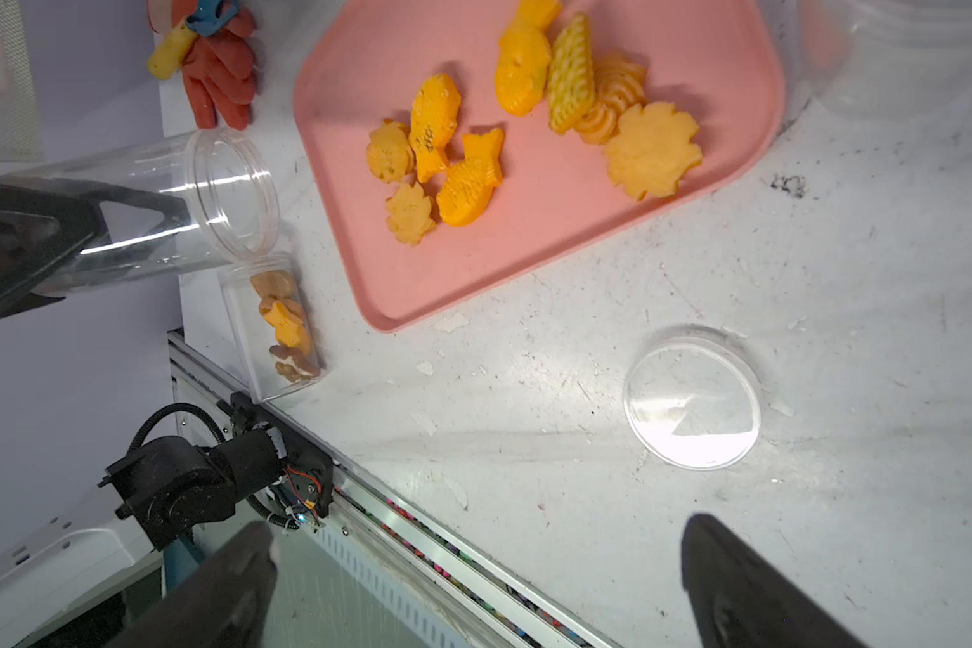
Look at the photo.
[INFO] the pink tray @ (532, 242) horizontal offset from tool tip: 34 mm right.
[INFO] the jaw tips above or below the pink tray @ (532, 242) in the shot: Below.
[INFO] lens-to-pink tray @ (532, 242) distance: 268 mm.
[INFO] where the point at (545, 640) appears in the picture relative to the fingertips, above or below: Below.
